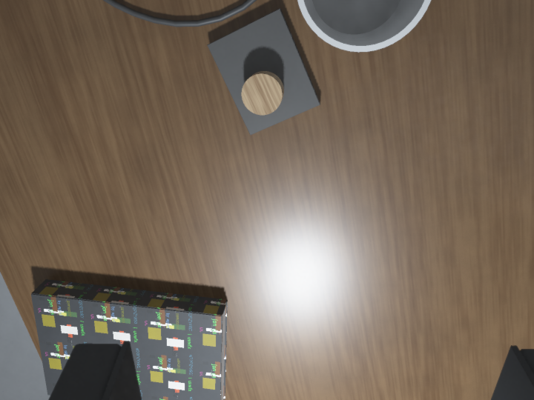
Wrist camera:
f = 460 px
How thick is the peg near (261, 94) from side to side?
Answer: 3.6 cm.
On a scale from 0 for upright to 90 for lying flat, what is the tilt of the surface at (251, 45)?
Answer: 90 degrees.
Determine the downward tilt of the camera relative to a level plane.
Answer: 67 degrees.
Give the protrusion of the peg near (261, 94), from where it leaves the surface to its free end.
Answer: 2.0 cm.
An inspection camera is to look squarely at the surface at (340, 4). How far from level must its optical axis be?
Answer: 90 degrees.
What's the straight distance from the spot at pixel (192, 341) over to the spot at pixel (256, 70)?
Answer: 30.1 cm.
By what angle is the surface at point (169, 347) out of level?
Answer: 0 degrees.
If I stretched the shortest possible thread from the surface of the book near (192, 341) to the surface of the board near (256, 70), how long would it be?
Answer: 19.7 cm.
